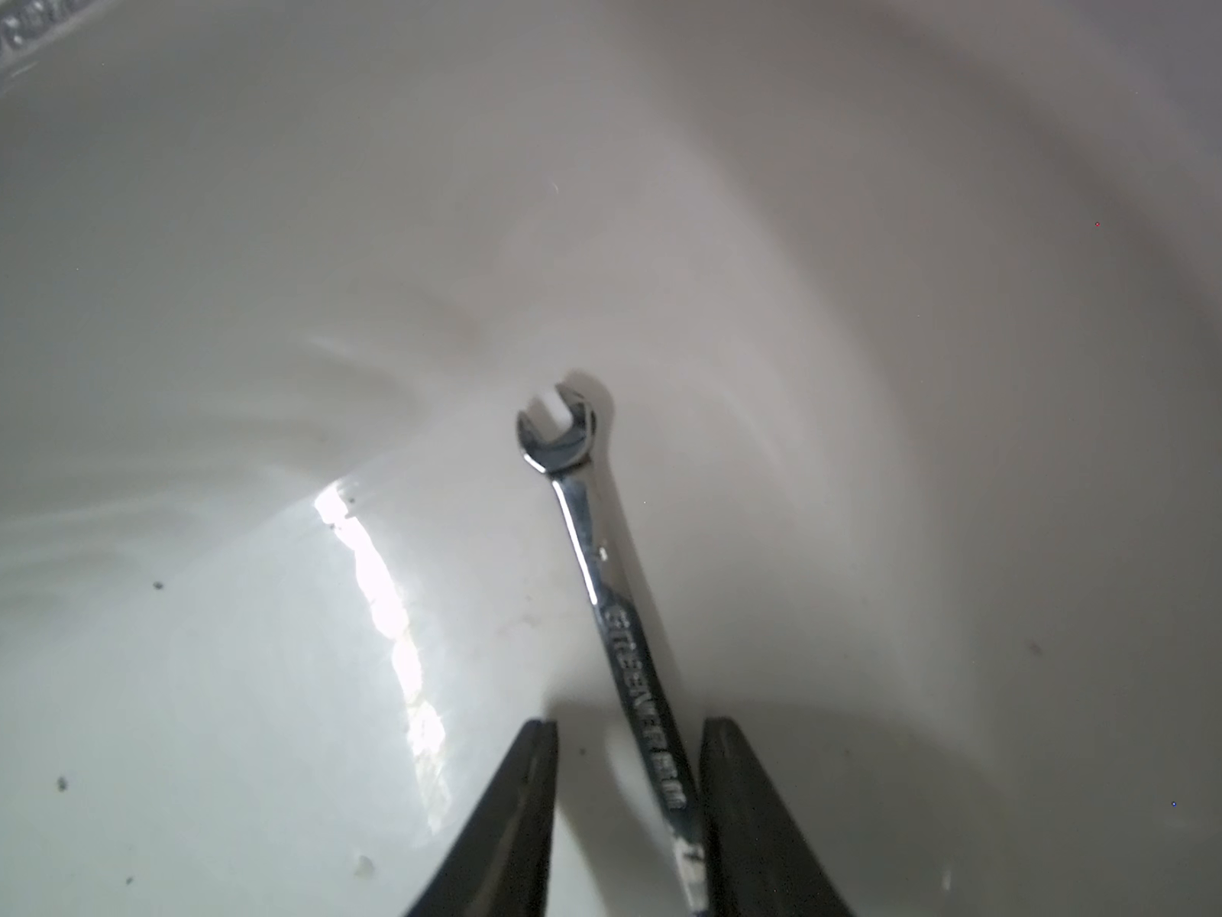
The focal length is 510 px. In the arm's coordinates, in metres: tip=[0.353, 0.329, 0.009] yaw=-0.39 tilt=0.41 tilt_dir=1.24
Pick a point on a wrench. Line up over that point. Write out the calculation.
Wrench: pixel (561, 456)
Where the gripper would land: (615, 750)
Gap right in the image: about -0.009 m
Gap up in the image: about 0.051 m
Image right, in the arm's axes = (cos(yaw), sin(yaw)) = (cos(-0.39), sin(-0.39)) = (0.925, -0.380)
Image up, in the arm's axes = (-sin(yaw), cos(yaw)) = (0.380, 0.925)
Move = gap right * image right + gap up * image up = -0.009 * (0.925, -0.380) + 0.051 * (0.380, 0.925) = (0.011, 0.051) m
Target = tip + move = (0.353, 0.329) + (0.011, 0.051) = (0.364, 0.380) m
Length of the move = sqrt(0.011^2 + 0.051^2) = 0.052 m
Already lined up (within 0.02 m)? 0.052 >= 0.02, so no
